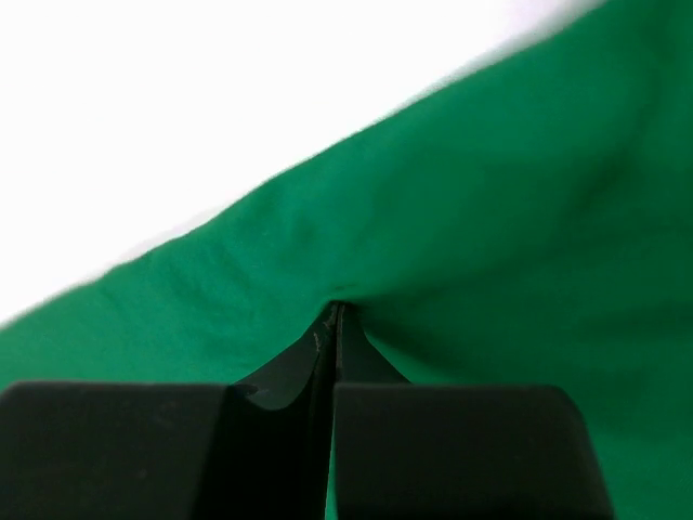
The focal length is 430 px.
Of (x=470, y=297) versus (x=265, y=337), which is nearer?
(x=470, y=297)

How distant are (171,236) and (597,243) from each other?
6.38 inches

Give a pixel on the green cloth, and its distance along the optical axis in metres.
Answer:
(487, 217), 0.122 metres

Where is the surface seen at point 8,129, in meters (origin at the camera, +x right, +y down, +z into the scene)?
(-0.177, -0.065, 0.214)

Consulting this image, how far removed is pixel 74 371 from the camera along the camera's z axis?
24.5 centimetres

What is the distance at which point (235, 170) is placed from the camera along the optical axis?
0.516ft

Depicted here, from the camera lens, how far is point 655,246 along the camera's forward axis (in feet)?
0.370

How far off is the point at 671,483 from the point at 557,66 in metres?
0.127

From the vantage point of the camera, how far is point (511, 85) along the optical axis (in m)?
0.112

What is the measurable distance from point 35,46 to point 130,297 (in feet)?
0.390

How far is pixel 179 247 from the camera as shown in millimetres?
182

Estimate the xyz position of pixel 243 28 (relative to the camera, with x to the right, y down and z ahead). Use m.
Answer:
(-0.037, -0.074, 0.138)

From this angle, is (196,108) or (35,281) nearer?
(196,108)

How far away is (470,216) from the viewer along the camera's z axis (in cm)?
12.3

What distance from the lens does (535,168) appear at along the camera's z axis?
11.5 cm

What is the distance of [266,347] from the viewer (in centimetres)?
17.7

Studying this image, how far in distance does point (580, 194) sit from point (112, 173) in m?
0.187

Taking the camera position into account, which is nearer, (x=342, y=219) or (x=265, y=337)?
(x=342, y=219)
